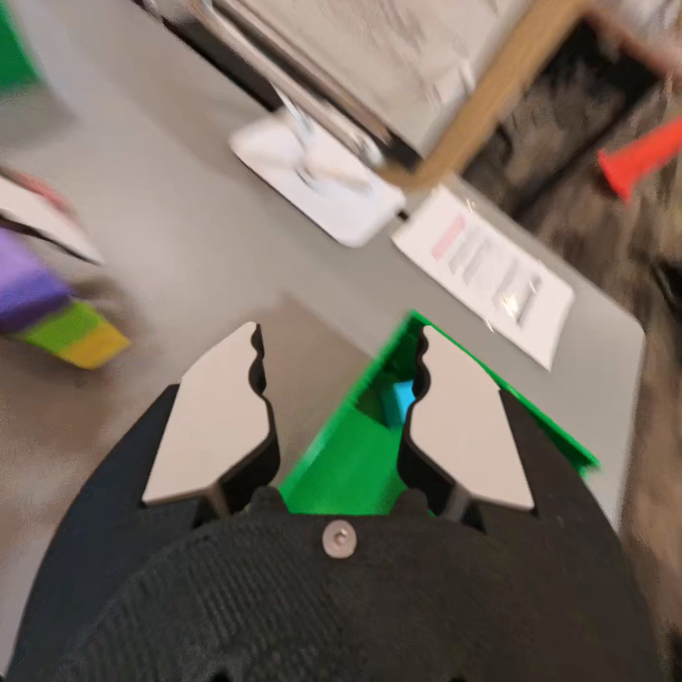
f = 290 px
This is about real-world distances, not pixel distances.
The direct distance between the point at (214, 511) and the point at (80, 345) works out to 0.253 m.
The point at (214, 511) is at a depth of 0.063 m.
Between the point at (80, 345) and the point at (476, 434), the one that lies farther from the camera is the point at (80, 345).
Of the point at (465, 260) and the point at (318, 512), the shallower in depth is the point at (318, 512).
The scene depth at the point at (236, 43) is 0.265 m.
